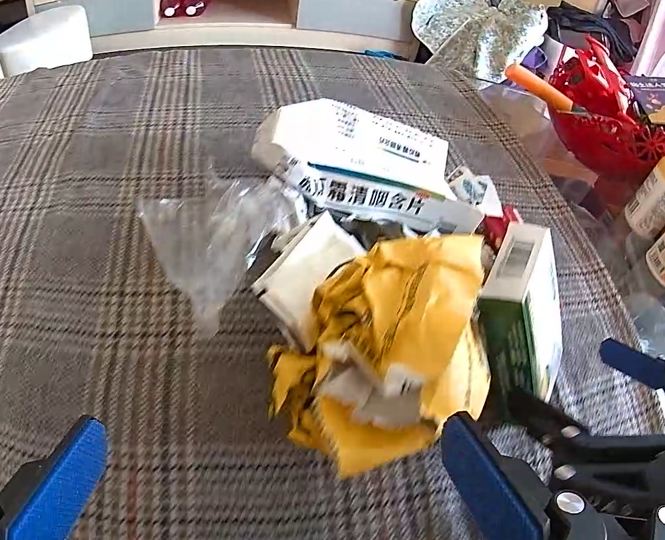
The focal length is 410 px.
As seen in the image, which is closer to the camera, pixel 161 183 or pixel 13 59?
pixel 161 183

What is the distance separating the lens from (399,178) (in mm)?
271

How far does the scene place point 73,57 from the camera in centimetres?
98.6

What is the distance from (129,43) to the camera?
1211 millimetres

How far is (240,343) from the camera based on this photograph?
22.2 cm

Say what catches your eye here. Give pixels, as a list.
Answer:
- clear plastic bag [210,246]

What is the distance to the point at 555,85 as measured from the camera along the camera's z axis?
1.519 ft

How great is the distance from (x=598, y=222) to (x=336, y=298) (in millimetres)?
473

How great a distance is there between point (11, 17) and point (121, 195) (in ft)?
5.790

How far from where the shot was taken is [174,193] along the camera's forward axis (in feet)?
0.928

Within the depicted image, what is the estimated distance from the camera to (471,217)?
10.96 inches

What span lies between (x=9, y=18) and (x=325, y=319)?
196.4cm

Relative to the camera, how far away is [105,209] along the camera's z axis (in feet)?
0.860

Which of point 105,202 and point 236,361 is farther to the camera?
point 105,202

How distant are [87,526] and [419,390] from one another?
0.168m

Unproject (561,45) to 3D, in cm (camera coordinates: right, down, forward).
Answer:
(93.0, -89.0, 125.6)

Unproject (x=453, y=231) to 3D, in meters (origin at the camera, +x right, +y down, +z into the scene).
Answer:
(0.088, -0.028, 0.290)

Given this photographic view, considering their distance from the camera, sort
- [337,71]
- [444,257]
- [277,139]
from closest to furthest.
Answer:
1. [444,257]
2. [277,139]
3. [337,71]
